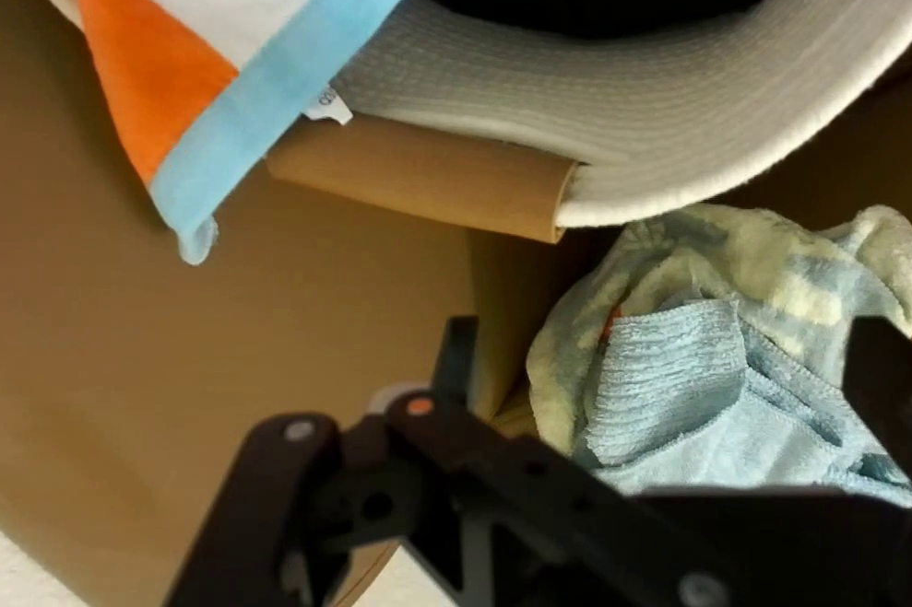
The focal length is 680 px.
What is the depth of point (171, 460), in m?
0.300
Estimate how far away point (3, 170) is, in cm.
26.3
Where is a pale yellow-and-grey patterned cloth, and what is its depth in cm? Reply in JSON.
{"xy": [759, 265], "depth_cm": 34.3}
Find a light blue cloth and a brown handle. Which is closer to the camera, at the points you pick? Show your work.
Light blue cloth: pixel (687, 396), depth ≈ 35.1 cm
Brown handle: pixel (429, 175), depth ≈ 24.9 cm
Comparison: 24.9 < 35.1
Closer to the camera: brown handle
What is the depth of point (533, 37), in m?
0.385
